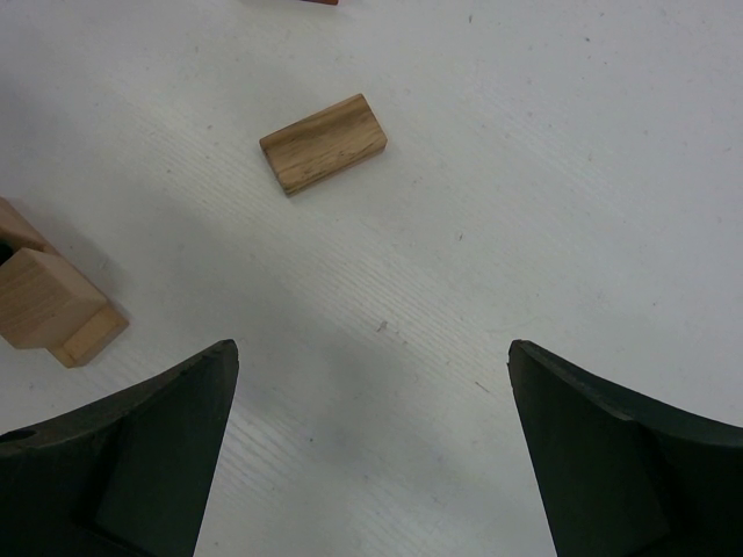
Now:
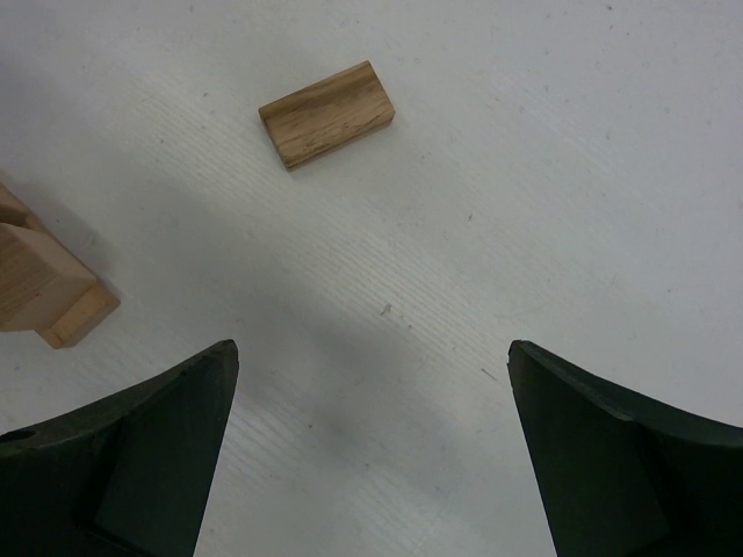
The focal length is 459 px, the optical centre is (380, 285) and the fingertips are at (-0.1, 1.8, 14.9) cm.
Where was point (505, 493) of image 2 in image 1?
[501, 503]
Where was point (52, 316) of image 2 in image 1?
[65, 335]
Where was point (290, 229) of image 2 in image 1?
[290, 251]
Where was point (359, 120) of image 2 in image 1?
[353, 148]
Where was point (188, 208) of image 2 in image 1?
[194, 233]
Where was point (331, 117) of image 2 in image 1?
[327, 146]
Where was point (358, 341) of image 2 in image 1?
[355, 357]
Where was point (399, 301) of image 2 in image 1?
[395, 318]
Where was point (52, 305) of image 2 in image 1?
[65, 325]
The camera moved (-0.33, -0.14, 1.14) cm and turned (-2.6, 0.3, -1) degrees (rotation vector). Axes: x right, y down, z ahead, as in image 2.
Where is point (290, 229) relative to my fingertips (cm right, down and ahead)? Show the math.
Match in image 1: (290, 251)
Lens distortion: small
With the camera's turn undone = (290, 251) rotated by (2.6, -0.3, 1) degrees = (288, 228)
Parallax in x = 288 - 290 = -2 px, too small to triangulate
Depth by eye ≈ 22.6 cm
Right of the camera = (x - centre x) * depth / focal length = (290 - 380) * 22.6 / 459 = -4.4 cm
Down from the camera = (y - centre y) * depth / focal length = (229 - 285) * 22.6 / 459 = -2.8 cm
Offset = (right, down, depth) - fingertips = (-4.4, -2.8, 22.6) - (-0.1, 1.8, 14.9) = (-4.3, -4.6, 7.7) cm
Between the fingers? no
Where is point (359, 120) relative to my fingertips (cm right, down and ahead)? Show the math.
Match in image 1: (353, 148)
Lens distortion: small
With the camera's turn undone = (353, 148) rotated by (2.6, -0.3, 1) degrees = (353, 124)
Parallax in x = 353 - 359 = -6 px, too small to triangulate
Depth by eye ≈ 21.9 cm
Right of the camera = (x - centre x) * depth / focal length = (359 - 380) * 21.9 / 459 = -1.0 cm
Down from the camera = (y - centre y) * depth / focal length = (120 - 285) * 21.9 / 459 = -7.9 cm
Offset = (right, down, depth) - fingertips = (-1.0, -7.9, 21.9) - (-0.1, 1.8, 14.9) = (-0.9, -9.7, 7.0) cm
Between the fingers? no
